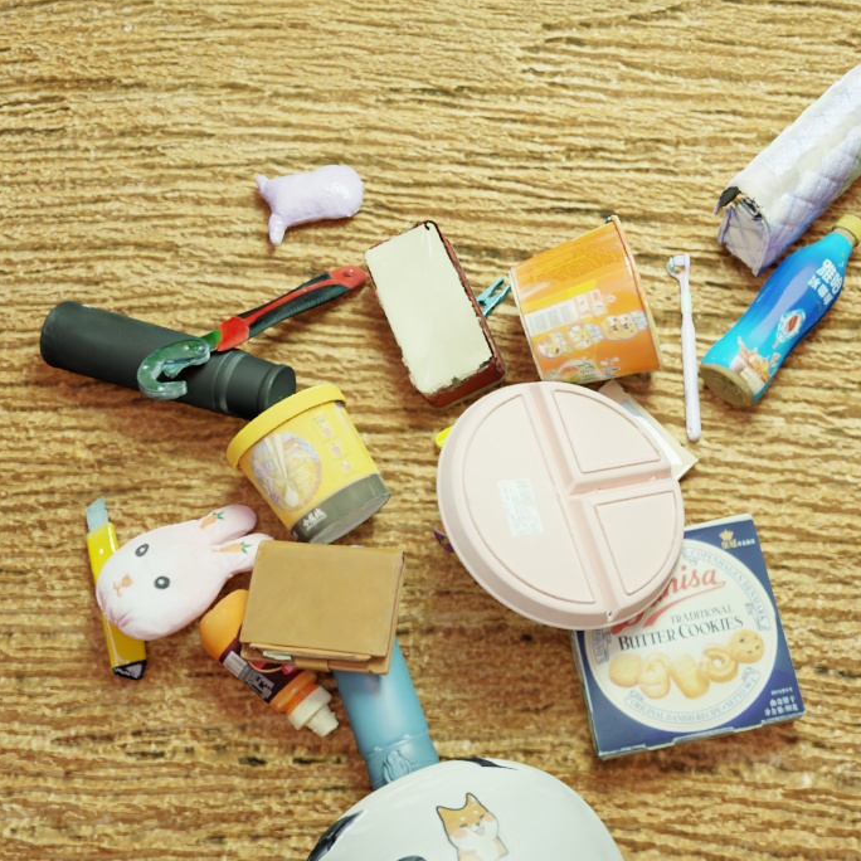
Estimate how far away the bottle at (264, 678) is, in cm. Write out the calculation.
Edges: (216, 602), (326, 736)
Physical span ≈ 15.2 cm
Span in the image = √((326 − 216)² + (736 − 602)²) = 173 px
Focal length ≈ 1160 px
Distance = focal length × physical span / span in the image = 1160 × 15.2 / 173 = 101.9 cm
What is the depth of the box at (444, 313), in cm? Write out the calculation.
Edges: (398, 234), (468, 395)
Physical span ≈ 16.8 cm
Span in the image = √((468 − 398)² + (395 − 234)²) = 176 px
Distance = focal length × physical span / span in the image = 1160 × 16.8 / 176 = 110.7 cm
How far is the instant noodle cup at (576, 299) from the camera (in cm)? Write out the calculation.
Edges: (609, 217), (657, 368)
Physical span ≈ 14.8 cm
Span in the image = √((657 − 609)² + (368 − 217)²) = 158 px
Distance = focal length × physical span / span in the image = 1160 × 14.8 / 158 = 108.7 cm
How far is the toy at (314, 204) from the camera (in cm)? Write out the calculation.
Edges: (269, 208), (363, 186)
Physical span ≈ 9.8 cm
Span in the image = √((363 − 269)² + (208 − 186)²) = 97 px
Distance = focal length × physical span / span in the image = 1160 × 9.8 / 97 = 117.2 cm
